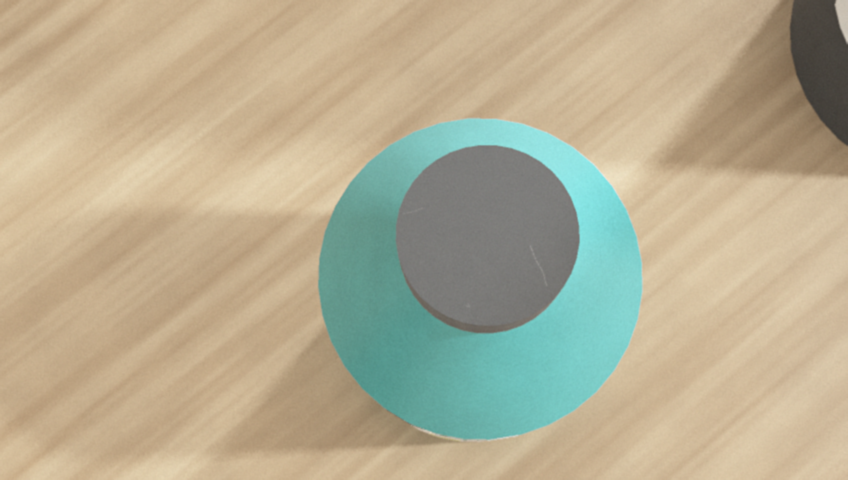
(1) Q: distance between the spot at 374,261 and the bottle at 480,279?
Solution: The estimated distance from the bottle at 480,279 to the spot at 374,261 is 33 millimeters.
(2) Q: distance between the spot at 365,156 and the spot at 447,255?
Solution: The estimated distance from the spot at 447,255 to the spot at 365,156 is 161 millimeters.
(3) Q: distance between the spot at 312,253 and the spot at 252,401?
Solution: The estimated distance from the spot at 252,401 to the spot at 312,253 is 46 millimeters.
